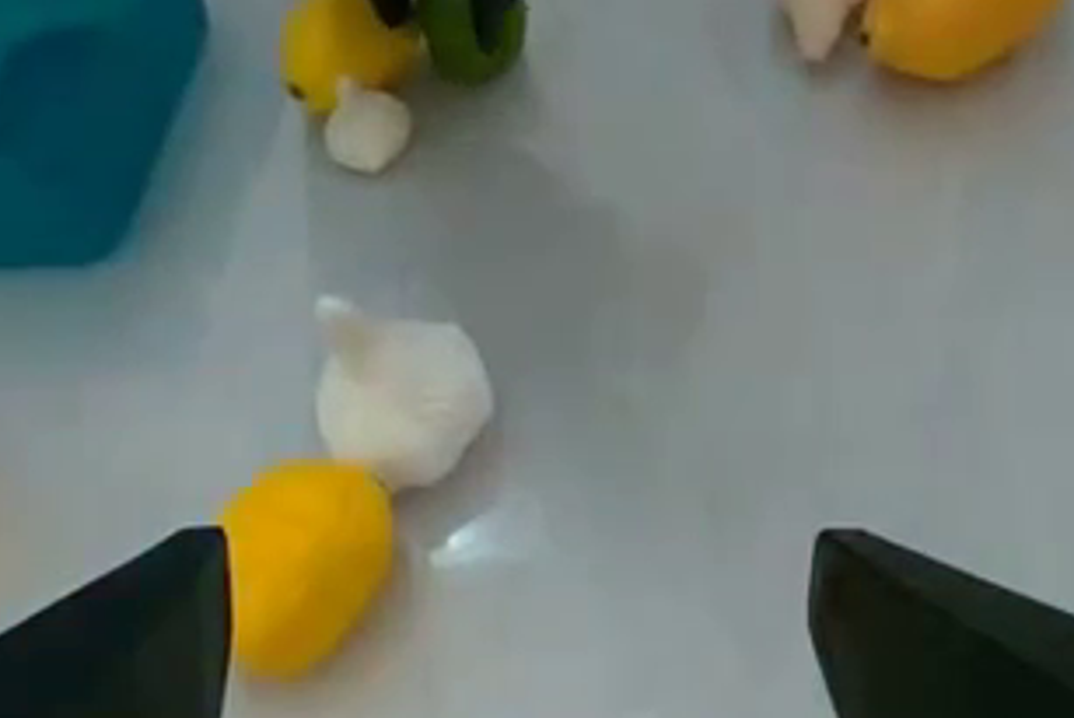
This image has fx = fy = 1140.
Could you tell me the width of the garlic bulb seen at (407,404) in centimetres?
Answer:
Around 5.3 cm
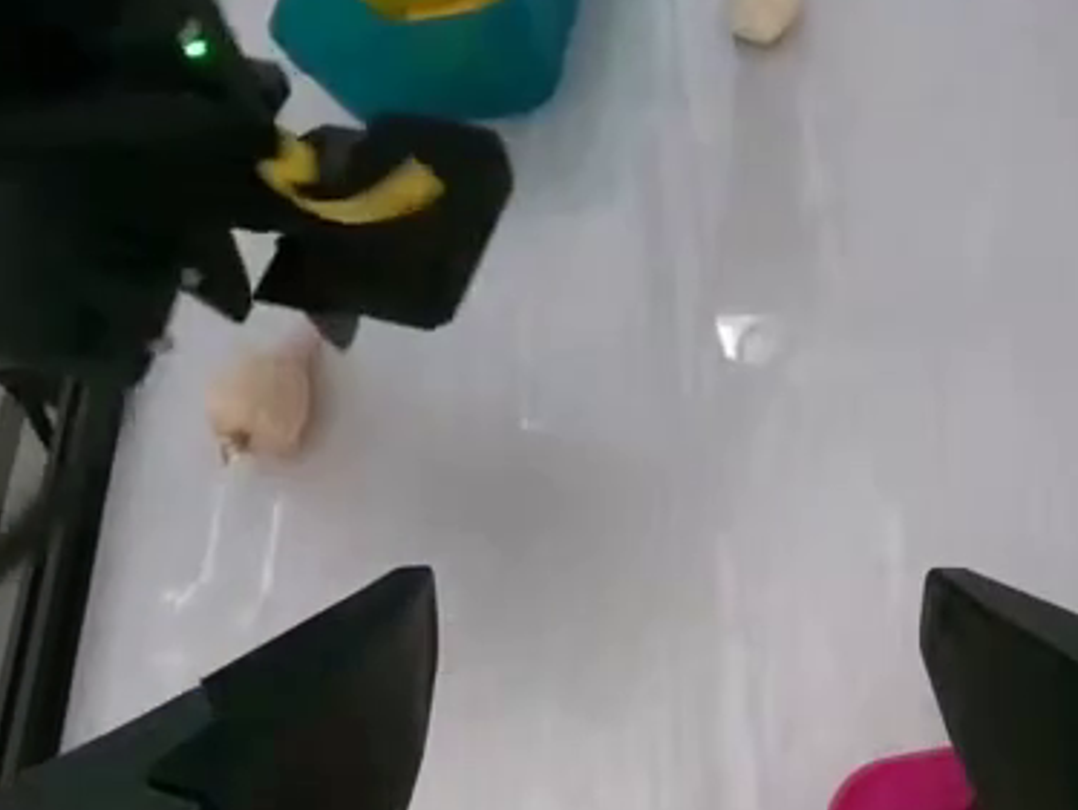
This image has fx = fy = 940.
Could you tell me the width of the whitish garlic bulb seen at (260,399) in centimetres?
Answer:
Around 4.0 cm
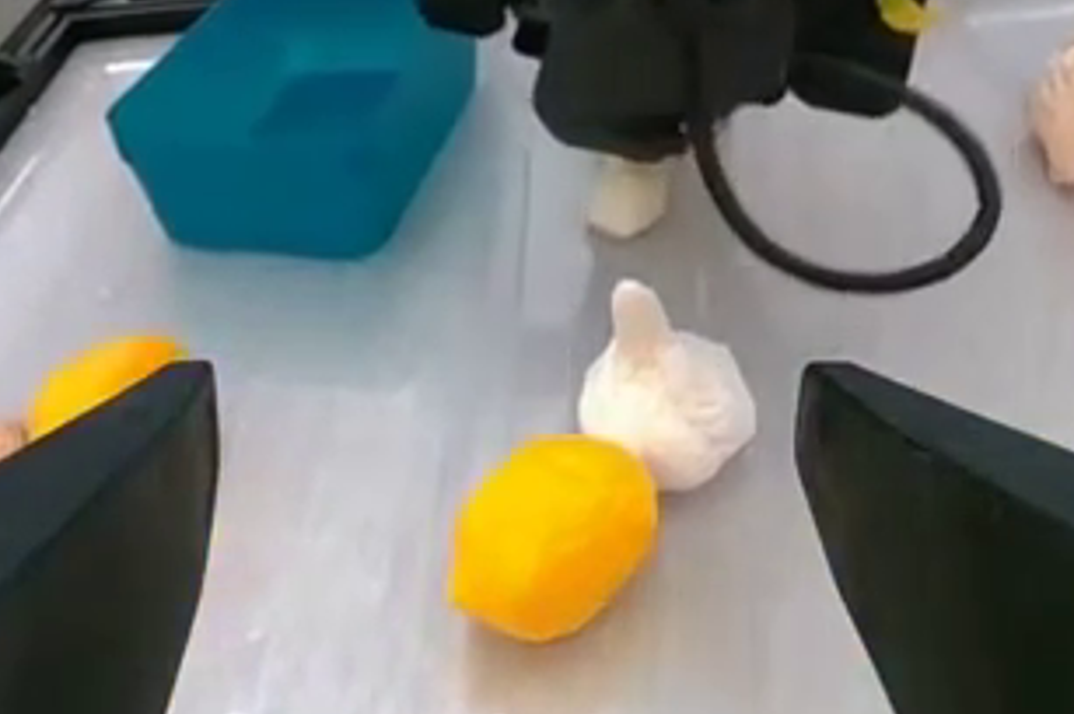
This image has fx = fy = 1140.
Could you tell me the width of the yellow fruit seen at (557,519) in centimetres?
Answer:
Around 6.4 cm
